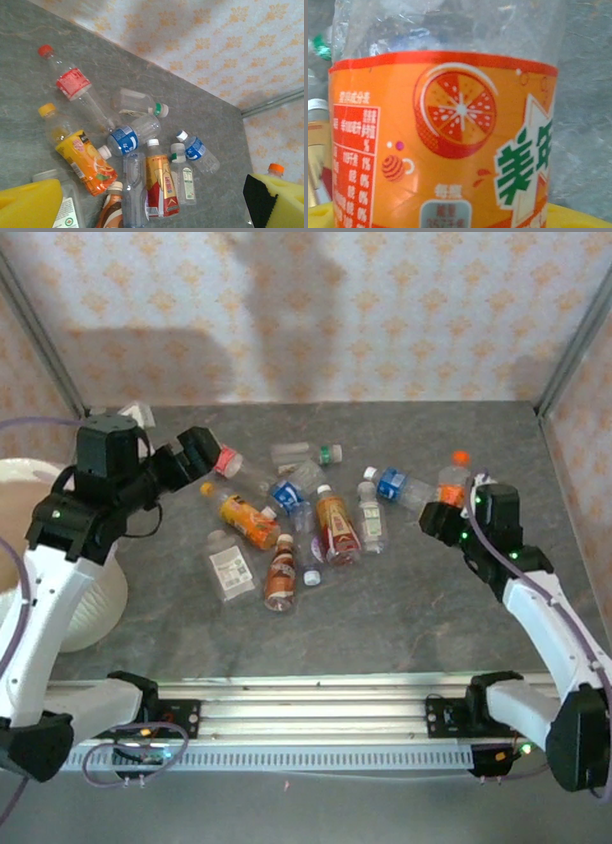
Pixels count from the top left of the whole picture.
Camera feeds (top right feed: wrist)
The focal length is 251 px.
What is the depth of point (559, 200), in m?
0.210
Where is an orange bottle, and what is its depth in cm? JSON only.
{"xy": [441, 157], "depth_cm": 4.8}
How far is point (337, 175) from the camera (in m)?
0.060
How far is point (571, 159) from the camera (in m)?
0.216
